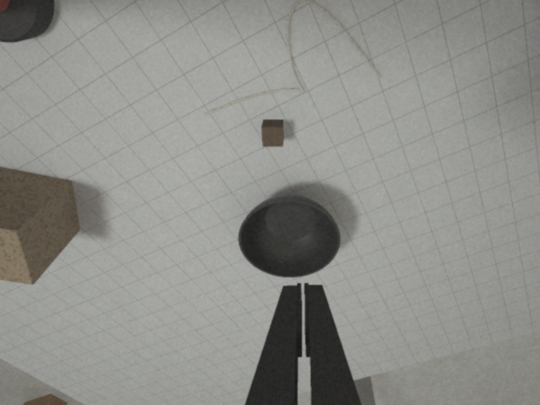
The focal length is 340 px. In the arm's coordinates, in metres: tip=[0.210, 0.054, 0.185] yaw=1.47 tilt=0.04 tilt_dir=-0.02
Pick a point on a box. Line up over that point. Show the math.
Box: at (24, 223)
Where the gripper would land: (301, 91)
Error right in the image ≈ -0.281 m
Error up in the image ≈ -0.097 m
Image right, in the arm's axes = (cos(yaw), sin(yaw)) = (cos(1.47), sin(1.47)) = (0.101, 0.995)
Image up, in the arm's axes = (-sin(yaw), cos(yaw)) = (-0.995, 0.101)
Move = error right × image right + error up × image up = -0.281 × (0.101, 0.995) + (-0.097) × (-0.995, 0.101) = (0.068, -0.289) m
New position = tip + move = (0.210, 0.054) + (0.068, -0.289) = (0.278, -0.235) m
Distance to move = √(0.068² + (-0.289)²) = 0.297 m
Lined up before the move (within 0.02 m)? 0.297 ≥ 0.02, so no
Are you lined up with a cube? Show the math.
Cube: at (272, 133)
Where the gripper would land: (301, 91)
Error right in the image ≈ -0.032 m
Error up in the image ≈ -0.036 m
Image right, in the arm's axes = (cos(yaw), sin(yaw)) = (cos(1.47), sin(1.47)) = (0.101, 0.995)
Image up, in the arm's axes = (-sin(yaw), cos(yaw)) = (-0.995, 0.101)
Move = error right × image right + error up × image up = -0.032 × (0.101, 0.995) + (-0.036) × (-0.995, 0.101) = (0.033, -0.035) m
New position = tip + move = (0.210, 0.054) + (0.033, -0.035) = (0.243, 0.019) m
Distance to move = √(0.033² + (-0.035)²) = 0.048 m
Lined up (within 0.02 m)? 0.048 ≥ 0.02, so no
